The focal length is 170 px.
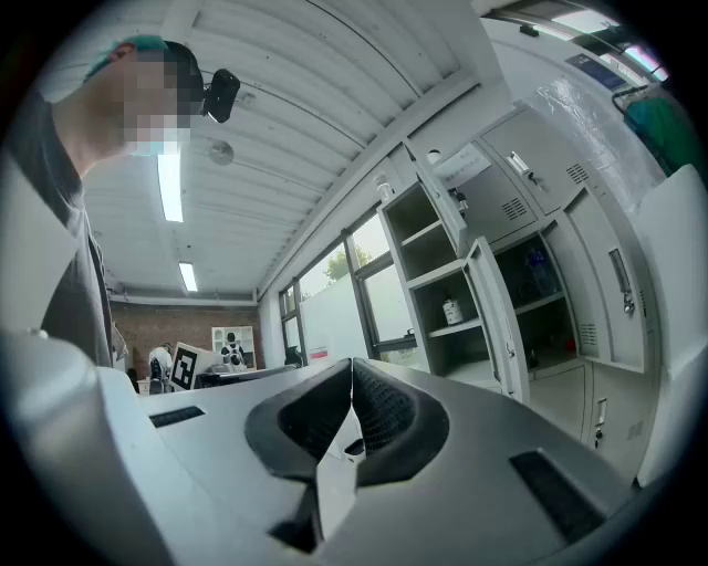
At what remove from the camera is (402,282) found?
738mm

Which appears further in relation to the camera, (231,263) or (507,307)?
(231,263)

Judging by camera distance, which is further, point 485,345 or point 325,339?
point 325,339

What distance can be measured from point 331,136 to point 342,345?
238.9 cm

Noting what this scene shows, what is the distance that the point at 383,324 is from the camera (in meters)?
1.710

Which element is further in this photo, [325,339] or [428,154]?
[325,339]

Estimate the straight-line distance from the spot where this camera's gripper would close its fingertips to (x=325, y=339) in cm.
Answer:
167.9

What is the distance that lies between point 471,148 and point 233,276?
13.918 ft

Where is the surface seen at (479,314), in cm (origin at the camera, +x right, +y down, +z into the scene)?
(43.3, 11.5, 49.1)

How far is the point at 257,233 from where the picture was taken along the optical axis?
2.284m

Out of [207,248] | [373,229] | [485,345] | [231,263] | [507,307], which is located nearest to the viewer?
[507,307]

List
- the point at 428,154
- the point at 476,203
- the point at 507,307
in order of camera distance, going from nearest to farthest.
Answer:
the point at 507,307
the point at 476,203
the point at 428,154

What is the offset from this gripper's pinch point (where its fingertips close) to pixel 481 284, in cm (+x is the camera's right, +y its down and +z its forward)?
(36.3, -4.3, 29.2)

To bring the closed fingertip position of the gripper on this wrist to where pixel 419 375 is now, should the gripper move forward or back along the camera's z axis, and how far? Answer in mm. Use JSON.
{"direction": "back", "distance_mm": 25}

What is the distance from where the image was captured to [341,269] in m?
2.321

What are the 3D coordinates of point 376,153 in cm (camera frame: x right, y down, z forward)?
(21.4, -118.9, 132.3)

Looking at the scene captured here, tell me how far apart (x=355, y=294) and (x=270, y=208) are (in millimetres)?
1536

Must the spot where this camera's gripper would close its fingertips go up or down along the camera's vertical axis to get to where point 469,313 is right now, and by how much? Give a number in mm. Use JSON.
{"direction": "down", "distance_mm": 112}

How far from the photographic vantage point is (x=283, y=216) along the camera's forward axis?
2.104 m

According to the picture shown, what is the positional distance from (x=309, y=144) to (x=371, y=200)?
876 millimetres

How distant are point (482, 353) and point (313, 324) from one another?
2452 millimetres

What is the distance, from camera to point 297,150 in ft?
4.328

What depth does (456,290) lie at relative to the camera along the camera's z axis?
772 millimetres

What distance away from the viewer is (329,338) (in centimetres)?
167.7

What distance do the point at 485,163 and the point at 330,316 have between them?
2342mm

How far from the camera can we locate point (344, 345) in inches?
84.12

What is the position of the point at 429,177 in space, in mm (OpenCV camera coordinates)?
(219, -299, 412)
